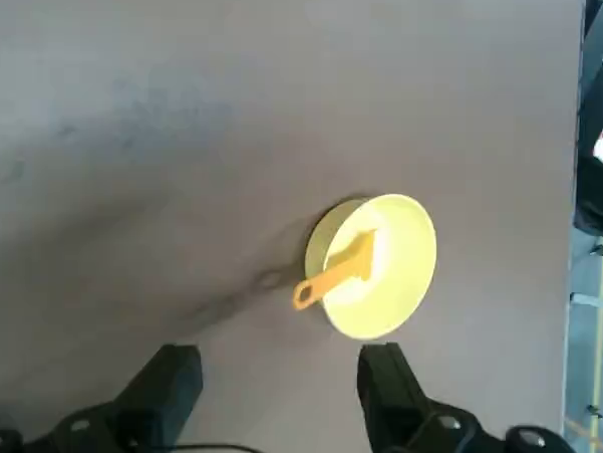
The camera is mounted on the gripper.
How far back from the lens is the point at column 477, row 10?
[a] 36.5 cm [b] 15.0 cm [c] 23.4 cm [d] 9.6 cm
a
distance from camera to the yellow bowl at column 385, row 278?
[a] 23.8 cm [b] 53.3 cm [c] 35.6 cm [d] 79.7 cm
c
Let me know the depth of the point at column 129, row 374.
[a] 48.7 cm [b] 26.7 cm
b
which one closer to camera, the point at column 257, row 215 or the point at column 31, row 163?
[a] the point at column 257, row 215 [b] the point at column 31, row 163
b
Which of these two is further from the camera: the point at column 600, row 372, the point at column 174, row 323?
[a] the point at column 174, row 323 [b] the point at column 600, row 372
b
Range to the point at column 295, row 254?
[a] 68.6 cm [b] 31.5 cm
b
